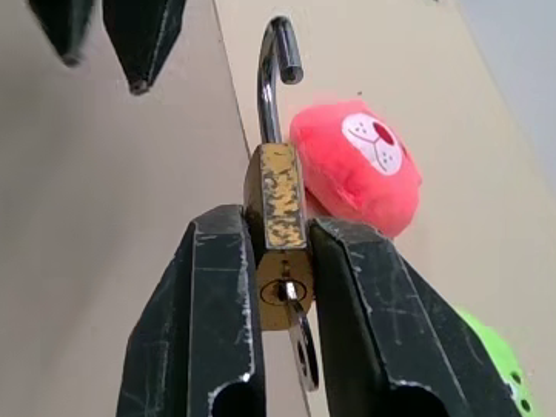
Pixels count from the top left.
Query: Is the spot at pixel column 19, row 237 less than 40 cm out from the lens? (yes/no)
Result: yes
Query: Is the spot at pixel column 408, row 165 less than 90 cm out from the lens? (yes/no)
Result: yes
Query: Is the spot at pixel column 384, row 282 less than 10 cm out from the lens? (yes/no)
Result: yes
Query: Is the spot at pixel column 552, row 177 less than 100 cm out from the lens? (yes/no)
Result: yes
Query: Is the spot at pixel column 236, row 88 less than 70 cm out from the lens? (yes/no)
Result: yes
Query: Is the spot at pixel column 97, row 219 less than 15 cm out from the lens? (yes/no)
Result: no
